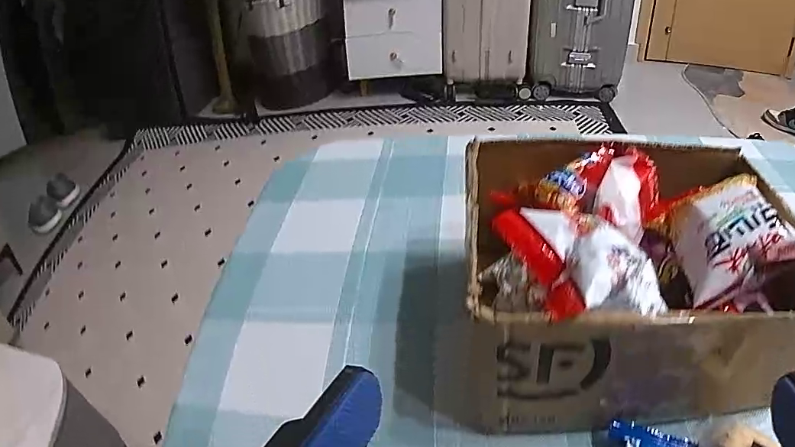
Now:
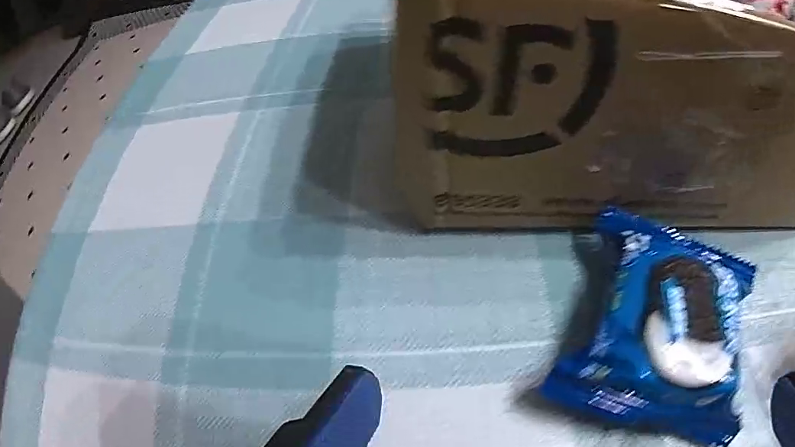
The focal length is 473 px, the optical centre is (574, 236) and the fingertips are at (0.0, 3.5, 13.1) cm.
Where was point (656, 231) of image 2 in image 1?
[646, 434]
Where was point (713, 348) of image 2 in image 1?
out of view
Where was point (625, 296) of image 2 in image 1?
out of view
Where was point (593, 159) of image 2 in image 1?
[602, 396]
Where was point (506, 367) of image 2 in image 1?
out of view
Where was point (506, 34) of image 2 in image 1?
[541, 347]
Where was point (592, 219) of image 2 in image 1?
[604, 426]
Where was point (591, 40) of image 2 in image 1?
[594, 348]
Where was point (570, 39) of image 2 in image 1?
[581, 348]
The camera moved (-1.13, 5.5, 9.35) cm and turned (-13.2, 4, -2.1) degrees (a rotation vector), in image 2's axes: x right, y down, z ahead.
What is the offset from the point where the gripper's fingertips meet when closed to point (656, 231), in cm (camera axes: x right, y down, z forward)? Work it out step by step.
In image 1: (646, 434)
Lens distortion: too large to triangulate
Depth ≈ 17.9 cm
Right of the camera = (x - centre x) * depth / focal length = (656 - 574) * 17.9 / 473 = 3.1 cm
Down from the camera = (y - centre y) * depth / focal length = (231 - 236) * 17.9 / 473 = -0.2 cm
From the fingertips = (right, down, depth) - fingertips = (3.1, -0.2, 17.9) - (0.0, 3.5, 13.1) = (3.1, -3.7, 4.8) cm
Would the fingertips close on that exact spot? no
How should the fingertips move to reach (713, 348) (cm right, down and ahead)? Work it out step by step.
In image 1: out of view, so can't triangulate
Depth ≈ 14.4 cm
Right of the camera ≈ 4.5 cm
Down from the camera ≈ 3.6 cm
From the fingertips = (right, down, depth) - fingertips = (4.5, 3.6, 14.4) - (0.0, 3.5, 13.1) = (4.5, 0.1, 1.3) cm
Would the fingertips close on that exact spot? maybe
